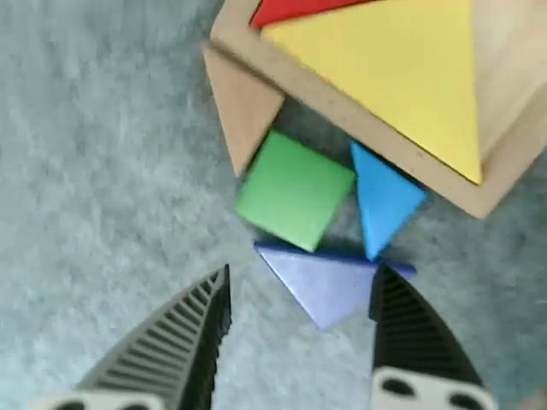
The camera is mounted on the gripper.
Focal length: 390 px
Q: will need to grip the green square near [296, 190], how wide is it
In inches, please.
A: Around 1.4 in.
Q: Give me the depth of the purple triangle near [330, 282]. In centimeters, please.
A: Around 15.9 cm.
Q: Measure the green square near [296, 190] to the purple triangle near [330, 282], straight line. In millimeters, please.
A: Around 43 mm.
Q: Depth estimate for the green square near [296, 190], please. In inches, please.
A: Around 5.7 in.
